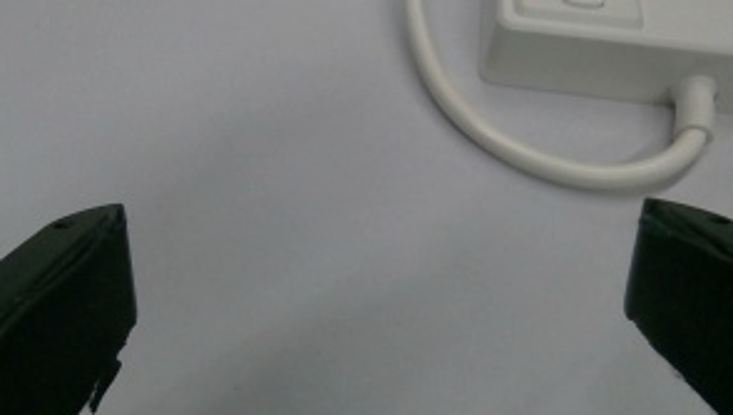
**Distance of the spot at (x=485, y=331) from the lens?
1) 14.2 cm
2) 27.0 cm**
1

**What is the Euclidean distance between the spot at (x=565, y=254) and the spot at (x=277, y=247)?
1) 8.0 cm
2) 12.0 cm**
1

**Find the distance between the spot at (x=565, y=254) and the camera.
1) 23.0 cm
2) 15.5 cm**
2

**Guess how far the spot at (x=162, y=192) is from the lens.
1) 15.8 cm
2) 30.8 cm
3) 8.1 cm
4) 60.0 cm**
1

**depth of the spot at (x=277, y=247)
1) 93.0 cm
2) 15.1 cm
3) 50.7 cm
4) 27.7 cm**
2

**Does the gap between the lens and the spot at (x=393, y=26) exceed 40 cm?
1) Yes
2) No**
2

